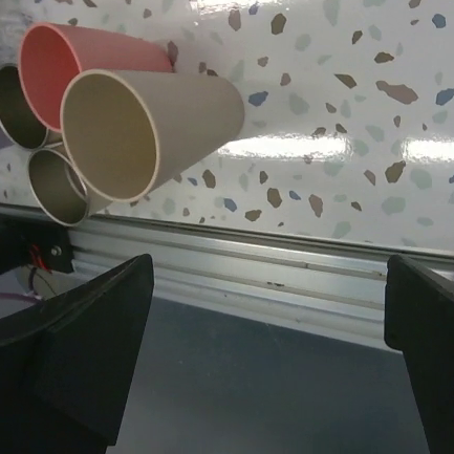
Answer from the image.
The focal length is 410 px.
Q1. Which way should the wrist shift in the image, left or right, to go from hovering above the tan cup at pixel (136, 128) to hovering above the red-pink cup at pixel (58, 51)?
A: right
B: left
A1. B: left

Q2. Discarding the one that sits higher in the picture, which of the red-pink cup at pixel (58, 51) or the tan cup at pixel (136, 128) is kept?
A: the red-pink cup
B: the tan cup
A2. B: the tan cup

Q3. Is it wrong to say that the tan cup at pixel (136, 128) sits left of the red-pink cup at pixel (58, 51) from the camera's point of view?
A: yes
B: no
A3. A: yes

